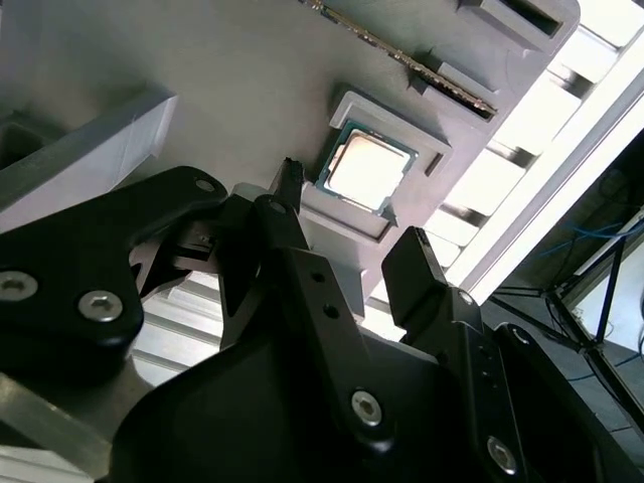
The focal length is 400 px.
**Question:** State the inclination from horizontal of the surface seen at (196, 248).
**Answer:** 25 deg

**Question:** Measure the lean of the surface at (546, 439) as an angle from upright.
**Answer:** 3 deg

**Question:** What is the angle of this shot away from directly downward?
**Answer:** 35 deg

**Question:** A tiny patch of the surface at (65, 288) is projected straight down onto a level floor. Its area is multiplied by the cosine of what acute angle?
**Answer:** 87 deg

